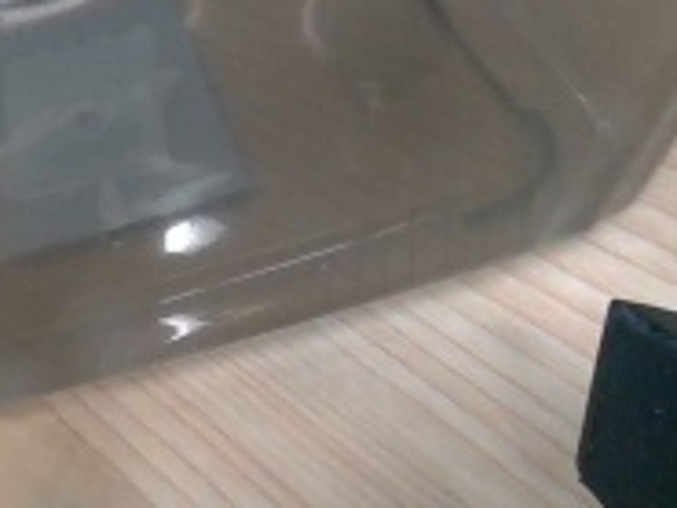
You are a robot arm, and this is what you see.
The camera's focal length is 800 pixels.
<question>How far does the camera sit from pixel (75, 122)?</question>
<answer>170 millimeters</answer>
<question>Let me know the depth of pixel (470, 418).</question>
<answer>130 millimeters</answer>
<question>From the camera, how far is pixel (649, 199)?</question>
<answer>158 millimeters</answer>
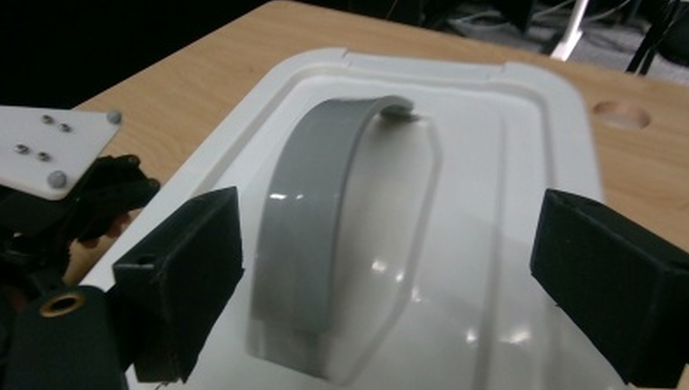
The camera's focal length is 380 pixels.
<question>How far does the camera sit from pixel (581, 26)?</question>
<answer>1813 millimeters</answer>
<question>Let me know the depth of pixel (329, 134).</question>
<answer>126 millimeters</answer>
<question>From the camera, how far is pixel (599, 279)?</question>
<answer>75 millimeters</answer>
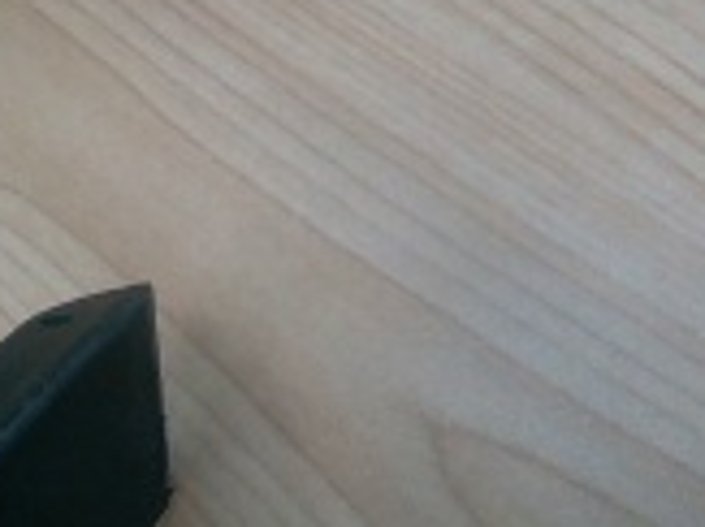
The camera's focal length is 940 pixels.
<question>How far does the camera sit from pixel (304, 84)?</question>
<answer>130 millimeters</answer>
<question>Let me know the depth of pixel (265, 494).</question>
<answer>101 millimeters</answer>
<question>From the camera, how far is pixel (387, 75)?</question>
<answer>129 millimeters</answer>
